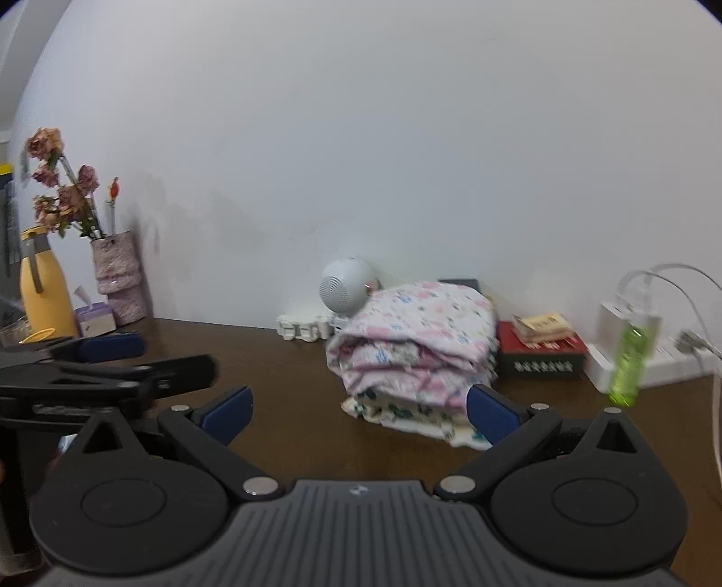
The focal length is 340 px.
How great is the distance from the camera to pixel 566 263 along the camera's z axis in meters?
0.39

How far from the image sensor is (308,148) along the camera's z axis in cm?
48.9

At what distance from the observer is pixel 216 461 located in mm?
62

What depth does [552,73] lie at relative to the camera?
0.31 meters

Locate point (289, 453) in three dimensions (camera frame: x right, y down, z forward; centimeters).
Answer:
(-6.7, 13.8, 28.9)

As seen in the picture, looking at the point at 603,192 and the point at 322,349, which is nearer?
the point at 603,192

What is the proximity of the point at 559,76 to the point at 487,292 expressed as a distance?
1.069 feet

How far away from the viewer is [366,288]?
0.47 m

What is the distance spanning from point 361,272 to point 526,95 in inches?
13.36

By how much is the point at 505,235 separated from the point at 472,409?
0.35 metres

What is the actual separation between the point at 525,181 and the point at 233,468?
446 mm

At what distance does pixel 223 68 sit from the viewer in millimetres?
498

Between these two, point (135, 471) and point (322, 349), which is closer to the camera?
point (135, 471)

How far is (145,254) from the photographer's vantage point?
0.75 metres

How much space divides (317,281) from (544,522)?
0.53m

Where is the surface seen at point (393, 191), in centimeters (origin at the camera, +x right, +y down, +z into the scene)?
(4.5, -16.3, 46.0)

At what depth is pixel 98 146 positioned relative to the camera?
2.463 ft

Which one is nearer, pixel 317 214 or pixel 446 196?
pixel 446 196

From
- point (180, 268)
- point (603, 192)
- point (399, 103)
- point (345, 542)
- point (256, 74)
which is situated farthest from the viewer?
point (180, 268)

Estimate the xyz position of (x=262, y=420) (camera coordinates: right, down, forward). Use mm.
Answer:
(-108, 125, 343)

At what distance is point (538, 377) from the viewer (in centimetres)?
34.7

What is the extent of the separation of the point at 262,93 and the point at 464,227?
41.2cm

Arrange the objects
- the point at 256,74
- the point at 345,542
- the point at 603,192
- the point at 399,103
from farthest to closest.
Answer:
the point at 256,74 > the point at 399,103 > the point at 603,192 > the point at 345,542
